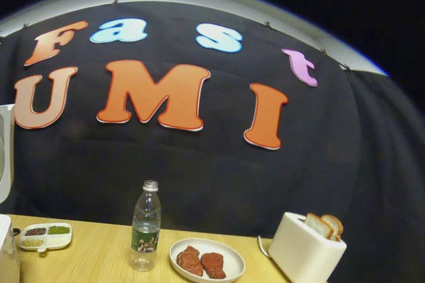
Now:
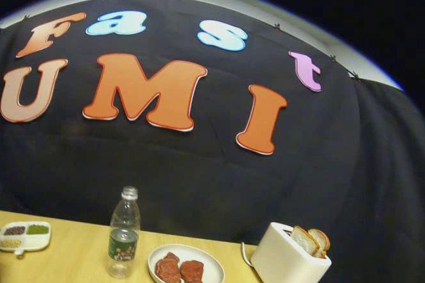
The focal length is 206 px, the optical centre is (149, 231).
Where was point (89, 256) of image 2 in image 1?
[111, 251]
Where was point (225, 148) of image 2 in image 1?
[234, 145]
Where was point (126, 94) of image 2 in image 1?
[136, 98]
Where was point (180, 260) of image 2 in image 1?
[200, 252]
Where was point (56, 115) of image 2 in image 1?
[71, 121]
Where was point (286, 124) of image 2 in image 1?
[288, 119]
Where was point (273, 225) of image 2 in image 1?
[287, 215]
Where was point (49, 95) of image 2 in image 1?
[62, 101]
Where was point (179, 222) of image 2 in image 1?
[196, 219]
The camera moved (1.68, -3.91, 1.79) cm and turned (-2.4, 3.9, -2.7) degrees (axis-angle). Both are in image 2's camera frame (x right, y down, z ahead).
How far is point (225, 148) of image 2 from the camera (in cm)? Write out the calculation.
Same point in image 1: (234, 145)
Lens distortion: too large to triangulate
Depth: about 62.2 cm
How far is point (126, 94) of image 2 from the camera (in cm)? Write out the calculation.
Same point in image 1: (136, 98)
Lens distortion: too large to triangulate
Depth: about 50.9 cm
